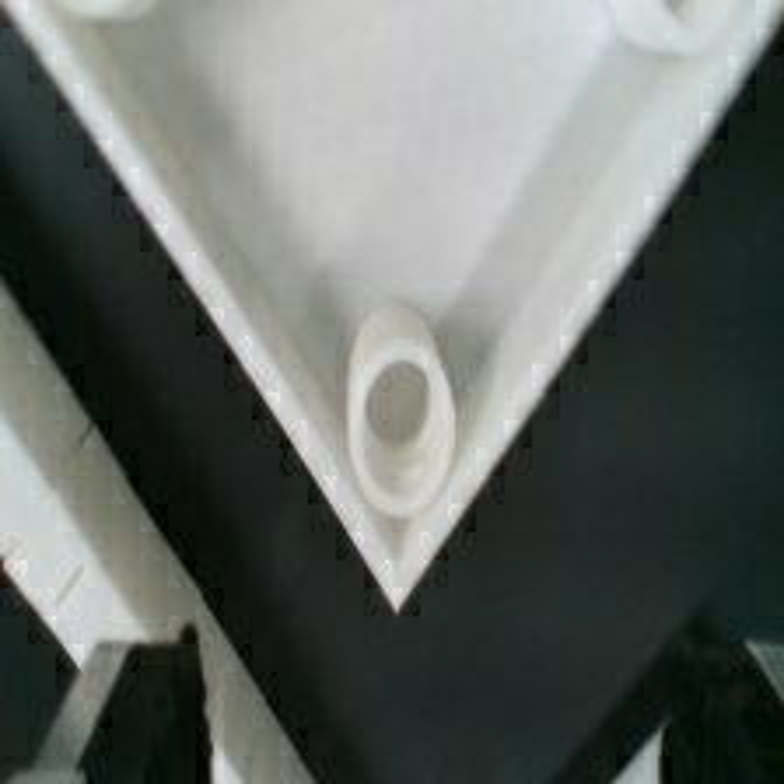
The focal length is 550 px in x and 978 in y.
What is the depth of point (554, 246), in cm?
19.1
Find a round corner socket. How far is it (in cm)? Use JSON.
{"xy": [397, 477], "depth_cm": 18.1}
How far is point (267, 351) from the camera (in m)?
0.163
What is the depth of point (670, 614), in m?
0.225
